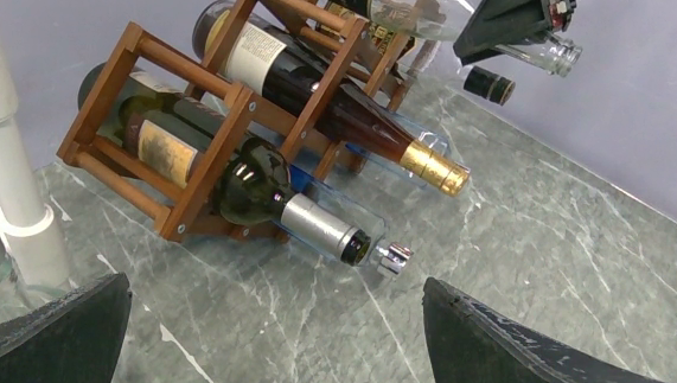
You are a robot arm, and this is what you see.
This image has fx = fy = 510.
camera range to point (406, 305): 54 centimeters
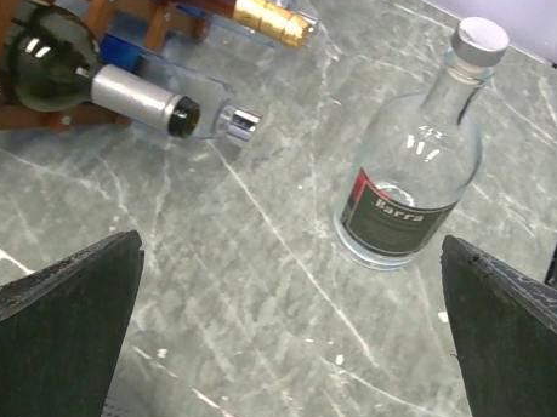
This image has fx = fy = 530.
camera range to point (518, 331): 9 centimeters
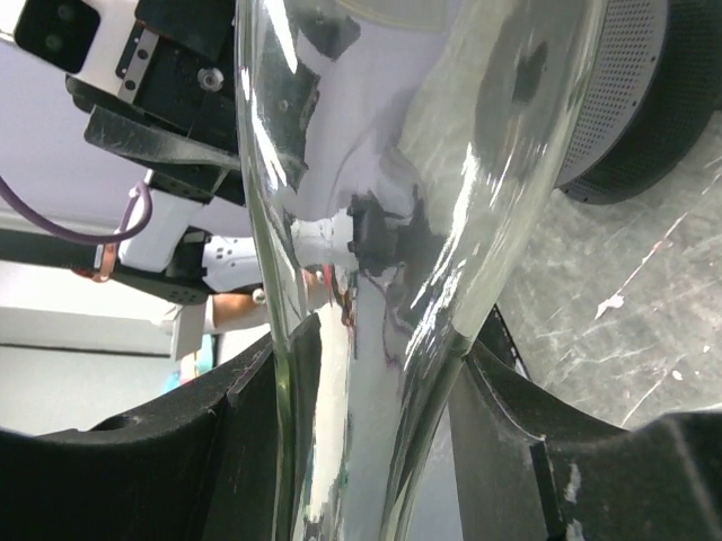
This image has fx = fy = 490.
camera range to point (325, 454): 11 centimeters
